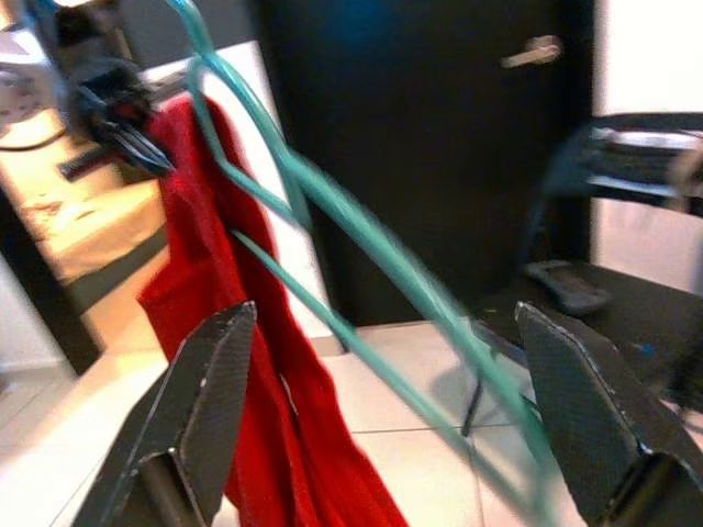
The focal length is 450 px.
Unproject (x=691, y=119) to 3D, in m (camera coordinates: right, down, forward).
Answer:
(0.624, -0.252, 0.808)

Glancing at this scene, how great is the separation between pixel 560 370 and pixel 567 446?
0.047 ft

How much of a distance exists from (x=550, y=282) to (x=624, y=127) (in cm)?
33.5

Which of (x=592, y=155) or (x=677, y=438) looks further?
(x=592, y=155)

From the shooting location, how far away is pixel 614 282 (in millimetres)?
929

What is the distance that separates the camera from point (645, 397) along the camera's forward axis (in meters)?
0.073

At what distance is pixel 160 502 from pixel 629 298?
1.012 m

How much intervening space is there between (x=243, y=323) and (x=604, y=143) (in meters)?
0.968

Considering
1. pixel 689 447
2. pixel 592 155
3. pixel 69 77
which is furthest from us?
pixel 592 155

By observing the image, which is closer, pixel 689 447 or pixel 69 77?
pixel 689 447

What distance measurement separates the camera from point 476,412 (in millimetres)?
1096

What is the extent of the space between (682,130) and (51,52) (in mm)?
956

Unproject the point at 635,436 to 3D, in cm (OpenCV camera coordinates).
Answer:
(4.3, 2.7, 6.7)

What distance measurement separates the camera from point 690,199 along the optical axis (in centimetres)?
79.5

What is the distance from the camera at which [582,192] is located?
3.079 feet

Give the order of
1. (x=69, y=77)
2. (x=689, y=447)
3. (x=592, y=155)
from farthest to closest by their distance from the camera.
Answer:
(x=592, y=155) → (x=69, y=77) → (x=689, y=447)

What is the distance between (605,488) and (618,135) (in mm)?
966

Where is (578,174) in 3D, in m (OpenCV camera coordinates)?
(0.476, -0.174, 0.924)

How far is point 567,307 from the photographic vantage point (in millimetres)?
871

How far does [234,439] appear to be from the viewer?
8.8 cm

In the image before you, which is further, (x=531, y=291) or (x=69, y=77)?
(x=531, y=291)

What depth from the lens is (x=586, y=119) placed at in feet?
3.559

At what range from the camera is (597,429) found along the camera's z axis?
75mm
